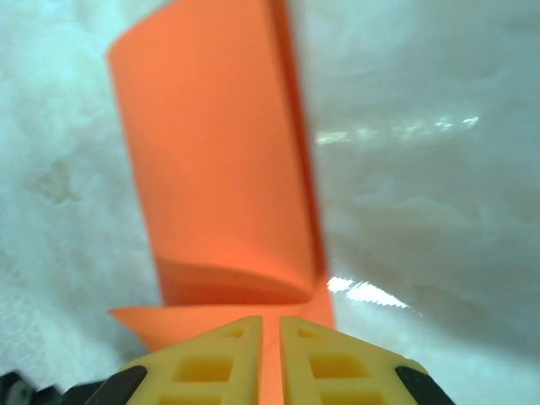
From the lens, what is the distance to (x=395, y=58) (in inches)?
3.25

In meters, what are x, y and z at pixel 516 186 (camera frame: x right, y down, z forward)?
(0.057, -0.004, 0.075)

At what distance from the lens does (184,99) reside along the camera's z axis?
0.13 metres

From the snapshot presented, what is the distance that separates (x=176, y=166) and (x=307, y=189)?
6.2 cm

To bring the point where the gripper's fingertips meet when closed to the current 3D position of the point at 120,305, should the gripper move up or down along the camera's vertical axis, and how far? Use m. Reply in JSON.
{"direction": "down", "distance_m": 0.025}

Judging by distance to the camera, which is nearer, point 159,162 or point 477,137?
point 477,137

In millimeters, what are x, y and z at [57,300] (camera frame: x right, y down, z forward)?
(-168, 75, 260)

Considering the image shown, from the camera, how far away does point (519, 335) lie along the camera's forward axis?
0.08 metres

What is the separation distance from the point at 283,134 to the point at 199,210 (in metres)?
0.05

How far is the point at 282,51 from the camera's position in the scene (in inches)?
3.90

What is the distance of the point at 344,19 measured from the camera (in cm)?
8.7

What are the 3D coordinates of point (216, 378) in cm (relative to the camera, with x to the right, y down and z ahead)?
(-1.2, 3.7, 7.1)

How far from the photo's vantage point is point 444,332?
0.09m

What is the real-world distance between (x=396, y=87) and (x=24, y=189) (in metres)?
0.26

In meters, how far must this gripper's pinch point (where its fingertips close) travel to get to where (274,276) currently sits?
0.03

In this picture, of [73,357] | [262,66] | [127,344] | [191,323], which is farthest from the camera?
[73,357]

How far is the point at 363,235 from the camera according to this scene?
0.10 metres

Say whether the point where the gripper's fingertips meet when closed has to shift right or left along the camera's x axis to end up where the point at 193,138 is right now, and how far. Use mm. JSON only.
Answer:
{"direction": "left", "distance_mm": 30}

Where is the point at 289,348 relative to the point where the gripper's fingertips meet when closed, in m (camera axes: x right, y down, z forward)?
(0.004, -0.005, -0.023)

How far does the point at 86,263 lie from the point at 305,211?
0.17m

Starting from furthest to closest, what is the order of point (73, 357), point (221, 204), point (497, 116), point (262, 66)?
1. point (73, 357)
2. point (221, 204)
3. point (262, 66)
4. point (497, 116)

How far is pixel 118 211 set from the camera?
0.17 meters

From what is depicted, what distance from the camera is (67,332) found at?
266 mm

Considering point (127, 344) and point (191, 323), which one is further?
point (127, 344)

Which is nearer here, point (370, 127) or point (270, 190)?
point (370, 127)

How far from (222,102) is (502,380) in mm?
118

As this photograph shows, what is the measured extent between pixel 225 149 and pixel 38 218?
19.5cm
